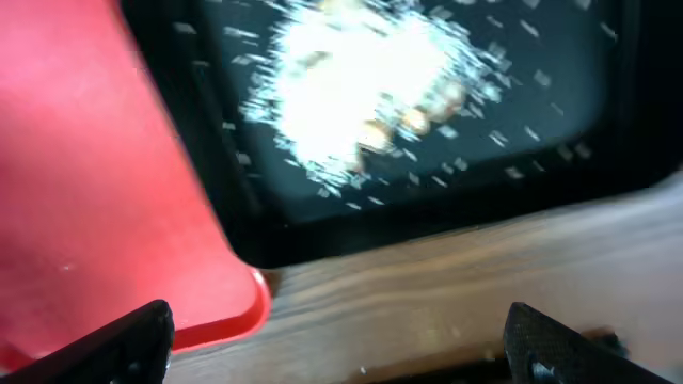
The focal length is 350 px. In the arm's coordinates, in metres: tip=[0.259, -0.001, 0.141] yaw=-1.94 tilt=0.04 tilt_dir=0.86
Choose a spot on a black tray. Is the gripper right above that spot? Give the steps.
Black tray: at (605, 153)
Where the gripper would land: (347, 154)
Offset right in the image ~ 0.165 m
Offset up in the image ~ 0.005 m
Image right, in the arm's axes = (cos(yaw), sin(yaw)) = (cos(-1.94), sin(-1.94)) = (-0.361, -0.933)
Image up, in the arm's axes = (-sin(yaw), cos(yaw)) = (0.933, -0.361)
Move = offset right * image right + offset up * image up = 0.165 * (-0.361, -0.933) + 0.005 * (0.933, -0.361) = (-0.055, -0.156) m
New position = tip + move = (0.259, -0.001) + (-0.055, -0.156) = (0.204, -0.157) m
Distance to move = sqrt((-0.055)**2 + (-0.156)**2) = 0.165 m
Lined up (within 0.02 m)? 0.165 >= 0.02, so no
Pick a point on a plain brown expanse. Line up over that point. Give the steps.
Plain brown expanse: at (395, 309)
Where the gripper would land: (347, 154)
Offset right in the image ~ 0.042 m
Offset up in the image ~ -0.137 m
Image right, in the arm's axes = (cos(yaw), sin(yaw)) = (cos(-1.94), sin(-1.94)) = (-0.361, -0.933)
Image up, in the arm's axes = (-sin(yaw), cos(yaw)) = (0.933, -0.361)
Move = offset right * image right + offset up * image up = 0.042 * (-0.361, -0.933) + (-0.137) * (0.933, -0.361) = (-0.143, 0.010) m
New position = tip + move = (0.259, -0.001) + (-0.143, 0.010) = (0.116, 0.009) m
Distance to move = sqrt((-0.143)**2 + 0.010**2) = 0.143 m
Already lined up (within 0.02 m)? 0.143 >= 0.02, so no
